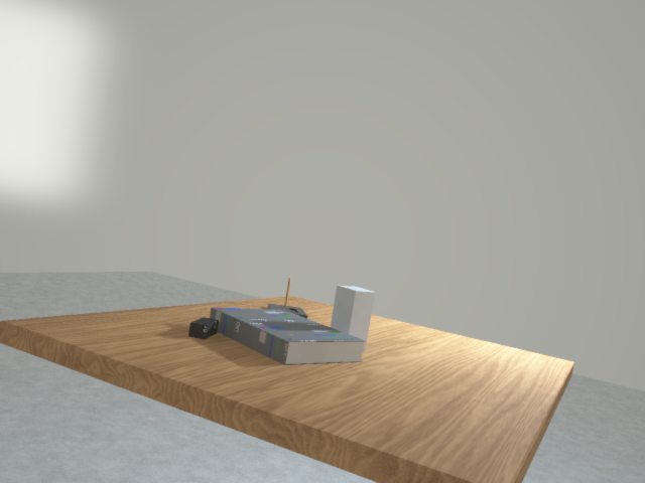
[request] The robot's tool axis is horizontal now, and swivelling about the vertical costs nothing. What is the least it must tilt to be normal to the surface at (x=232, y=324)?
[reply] Roughly 1°
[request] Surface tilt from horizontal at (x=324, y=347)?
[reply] Roughly 87°
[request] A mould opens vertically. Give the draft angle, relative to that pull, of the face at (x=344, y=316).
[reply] Roughly 0°
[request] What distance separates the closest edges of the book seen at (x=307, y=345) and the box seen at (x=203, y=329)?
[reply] Roughly 0.8 cm
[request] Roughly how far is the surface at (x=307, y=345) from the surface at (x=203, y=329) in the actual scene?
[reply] Roughly 16.4 cm
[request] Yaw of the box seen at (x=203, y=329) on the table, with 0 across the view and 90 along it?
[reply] Roughly 82°
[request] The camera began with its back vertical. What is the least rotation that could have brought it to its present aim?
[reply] Roughly 2°
